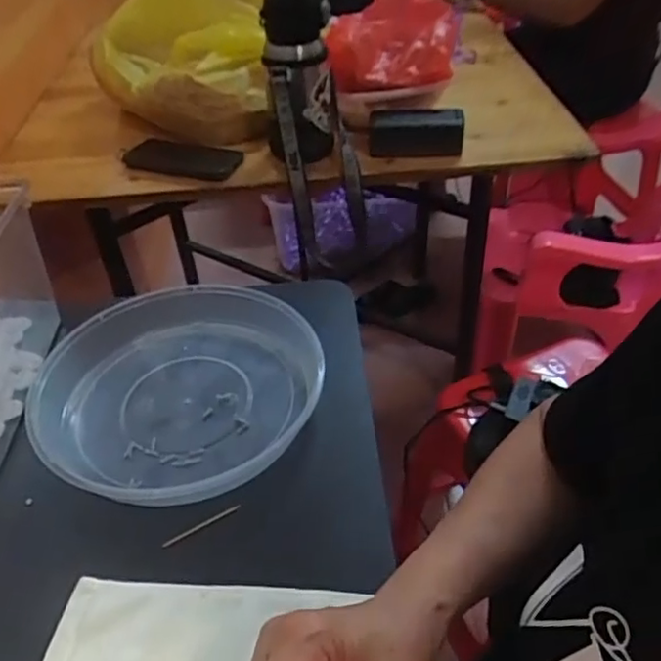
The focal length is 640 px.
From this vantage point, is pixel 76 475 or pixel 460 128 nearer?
pixel 76 475

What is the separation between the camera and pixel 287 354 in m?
0.587

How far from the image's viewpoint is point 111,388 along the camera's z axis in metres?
0.573

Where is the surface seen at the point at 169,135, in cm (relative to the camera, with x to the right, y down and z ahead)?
(-25.7, -31.2, 101.8)

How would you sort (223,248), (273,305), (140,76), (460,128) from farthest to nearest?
(223,248) > (140,76) > (460,128) > (273,305)

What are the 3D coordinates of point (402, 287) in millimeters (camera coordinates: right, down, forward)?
(221, -131, 1952)

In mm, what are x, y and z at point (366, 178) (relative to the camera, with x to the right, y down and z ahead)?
(49, -211, 881)

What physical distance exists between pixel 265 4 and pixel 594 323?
91.2cm

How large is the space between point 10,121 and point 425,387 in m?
1.046

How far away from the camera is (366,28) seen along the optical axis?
3.194ft

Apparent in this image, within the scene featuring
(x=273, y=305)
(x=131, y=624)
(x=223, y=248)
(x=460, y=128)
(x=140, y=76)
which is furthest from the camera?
(x=223, y=248)

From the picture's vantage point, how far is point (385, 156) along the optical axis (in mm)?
915

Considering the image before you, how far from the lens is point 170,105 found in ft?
3.123

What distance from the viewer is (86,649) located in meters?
0.394

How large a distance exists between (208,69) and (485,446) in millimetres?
670

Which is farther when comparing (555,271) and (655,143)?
(655,143)

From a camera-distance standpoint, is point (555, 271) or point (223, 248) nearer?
point (555, 271)

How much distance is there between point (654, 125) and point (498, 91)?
23.59 inches

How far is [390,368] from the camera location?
5.117 feet

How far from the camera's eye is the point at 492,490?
1.410ft

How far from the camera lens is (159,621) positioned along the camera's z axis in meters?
0.403

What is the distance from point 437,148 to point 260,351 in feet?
1.540

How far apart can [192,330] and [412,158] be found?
46.0 centimetres
